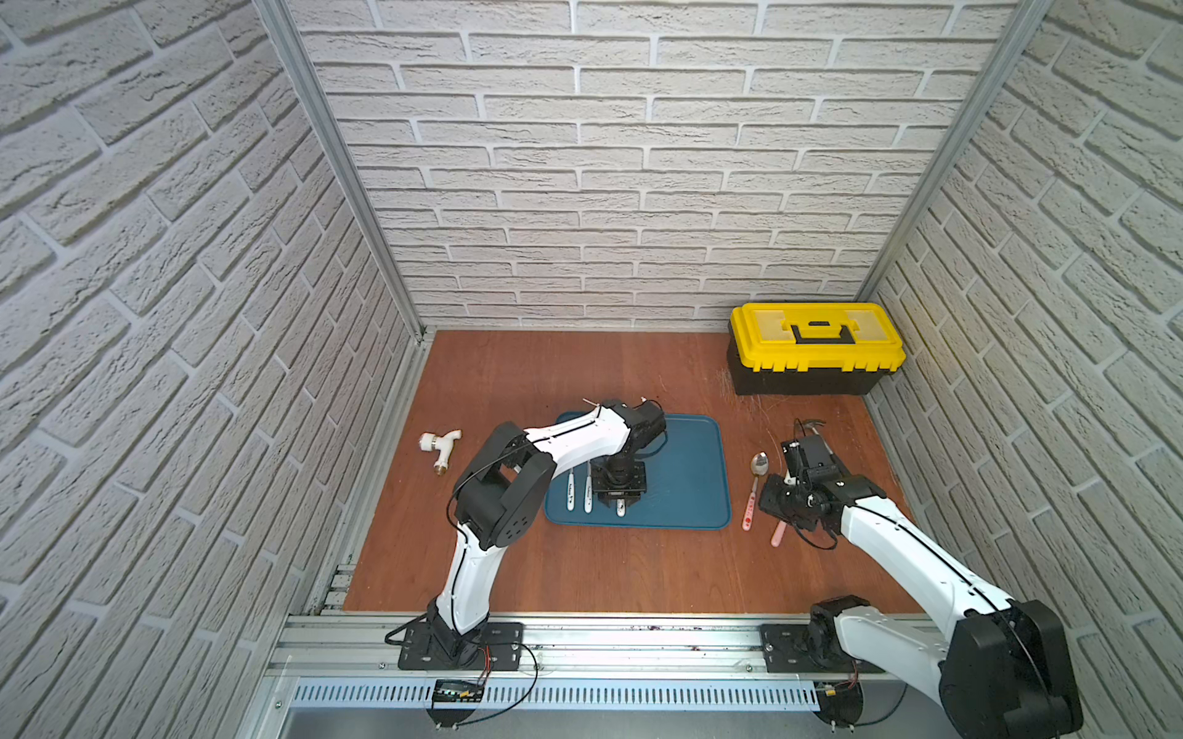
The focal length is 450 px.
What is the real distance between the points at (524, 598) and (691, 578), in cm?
31.0
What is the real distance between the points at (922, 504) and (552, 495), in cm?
79.1
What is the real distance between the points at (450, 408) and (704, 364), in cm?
64.8
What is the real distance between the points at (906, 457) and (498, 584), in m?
0.919
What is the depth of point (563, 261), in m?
1.101
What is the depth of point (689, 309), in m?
1.217
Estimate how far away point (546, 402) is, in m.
1.080
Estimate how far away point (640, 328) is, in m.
1.260
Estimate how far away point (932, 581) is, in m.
0.469
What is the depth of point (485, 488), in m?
0.541
